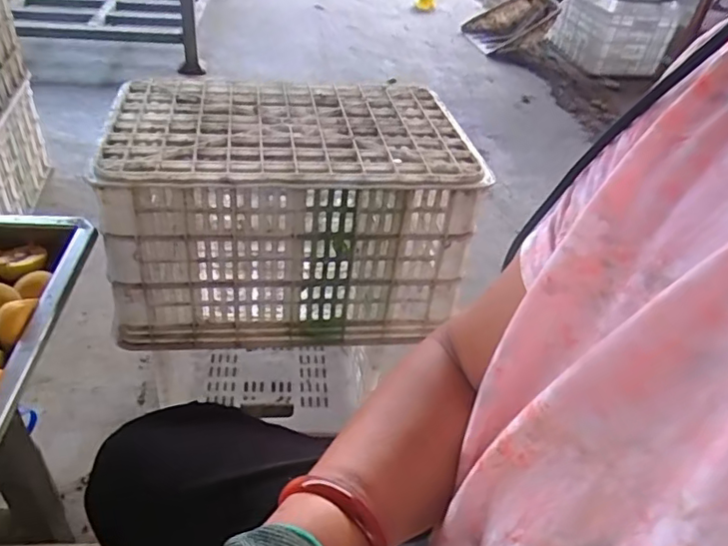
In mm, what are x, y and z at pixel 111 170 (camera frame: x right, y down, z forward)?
(-291, -119, 642)

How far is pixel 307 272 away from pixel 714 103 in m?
0.58

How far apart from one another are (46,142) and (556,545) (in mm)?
1700

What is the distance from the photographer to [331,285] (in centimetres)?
79.2

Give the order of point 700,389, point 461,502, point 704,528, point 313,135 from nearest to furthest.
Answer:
1. point 704,528
2. point 700,389
3. point 461,502
4. point 313,135

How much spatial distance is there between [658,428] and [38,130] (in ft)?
5.48

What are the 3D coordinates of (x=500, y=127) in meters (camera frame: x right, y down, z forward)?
(0.447, -0.482, 1.958)

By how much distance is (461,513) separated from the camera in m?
0.30

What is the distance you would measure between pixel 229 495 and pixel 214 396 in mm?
563

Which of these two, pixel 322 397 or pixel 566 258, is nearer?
pixel 566 258

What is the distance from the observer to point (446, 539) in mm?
311

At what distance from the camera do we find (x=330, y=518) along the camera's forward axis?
0.944ft

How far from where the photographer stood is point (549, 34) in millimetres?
2465

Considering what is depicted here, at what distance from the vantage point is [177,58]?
216.7 cm

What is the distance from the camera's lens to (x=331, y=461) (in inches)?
12.80

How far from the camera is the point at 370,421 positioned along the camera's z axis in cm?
35.0

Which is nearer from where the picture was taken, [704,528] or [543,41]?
[704,528]

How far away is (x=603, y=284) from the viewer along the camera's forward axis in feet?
0.88

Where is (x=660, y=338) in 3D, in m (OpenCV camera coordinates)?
(0.110, 0.025, 0.226)

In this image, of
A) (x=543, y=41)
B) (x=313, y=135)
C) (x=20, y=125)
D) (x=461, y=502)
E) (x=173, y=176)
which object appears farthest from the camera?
(x=543, y=41)

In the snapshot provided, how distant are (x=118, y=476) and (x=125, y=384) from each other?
585 mm

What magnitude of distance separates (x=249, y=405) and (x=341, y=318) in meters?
0.32

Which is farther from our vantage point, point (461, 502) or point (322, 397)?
point (322, 397)
